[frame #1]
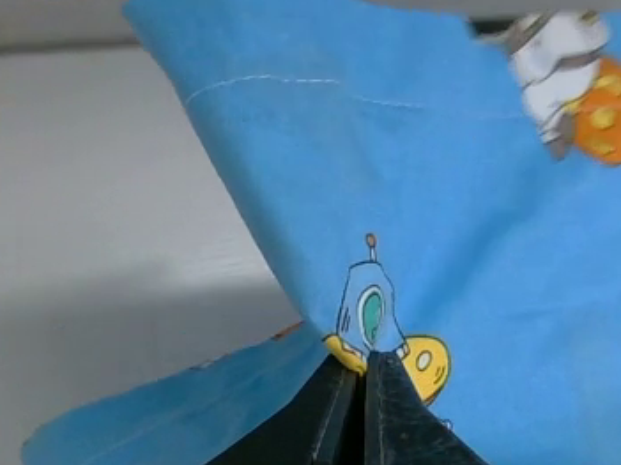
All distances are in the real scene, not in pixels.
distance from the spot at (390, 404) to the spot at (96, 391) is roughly 28.4 cm
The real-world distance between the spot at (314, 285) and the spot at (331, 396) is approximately 3.6 cm.
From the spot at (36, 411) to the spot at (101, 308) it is 5.9 cm.
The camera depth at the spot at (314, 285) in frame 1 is 14.3 cm.
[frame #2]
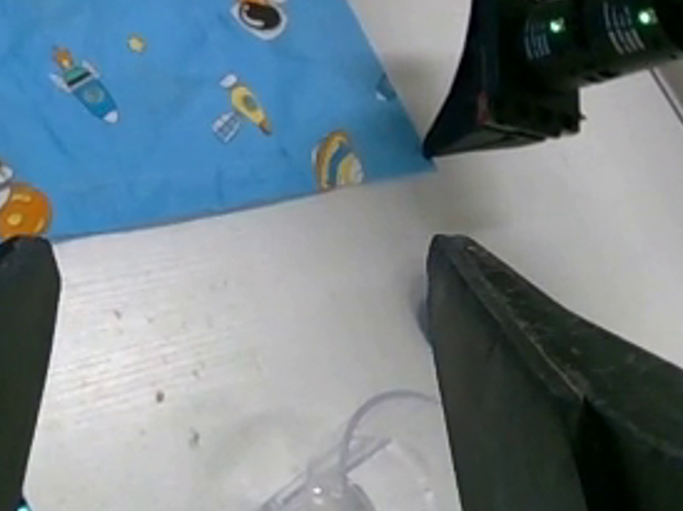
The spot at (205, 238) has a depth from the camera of 54.2 cm.
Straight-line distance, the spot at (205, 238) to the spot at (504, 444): 44.9 cm.
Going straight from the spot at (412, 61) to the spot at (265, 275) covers 24.0 cm.
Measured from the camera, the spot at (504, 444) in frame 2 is 10.4 cm away.
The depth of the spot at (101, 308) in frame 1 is 37.0 cm.
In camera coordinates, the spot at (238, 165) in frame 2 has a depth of 57.6 cm.
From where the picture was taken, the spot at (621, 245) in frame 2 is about 73.8 cm away.
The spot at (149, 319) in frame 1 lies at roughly 37.4 cm from the camera.
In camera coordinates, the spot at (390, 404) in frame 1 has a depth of 10.5 cm.
